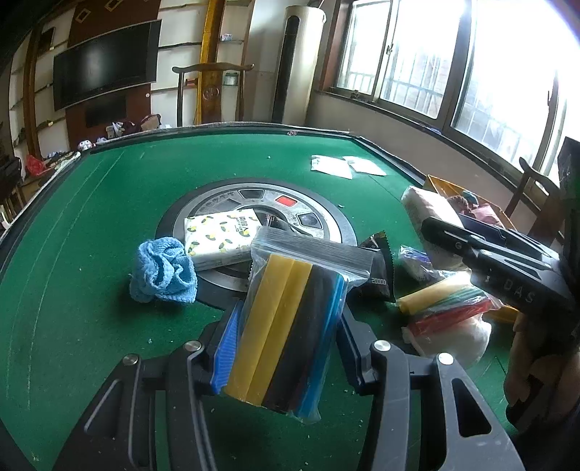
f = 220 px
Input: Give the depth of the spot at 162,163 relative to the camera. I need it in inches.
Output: Somewhere near 13.6 inches.
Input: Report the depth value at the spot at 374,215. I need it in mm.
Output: Roughly 304 millimeters.
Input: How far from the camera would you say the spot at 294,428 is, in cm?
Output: Estimated at 10.5 centimeters.
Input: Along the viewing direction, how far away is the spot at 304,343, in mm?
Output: The depth is 95 millimeters.
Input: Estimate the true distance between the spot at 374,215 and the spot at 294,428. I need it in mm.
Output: My estimate is 282 millimeters.
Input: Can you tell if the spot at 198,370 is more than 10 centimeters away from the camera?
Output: No.
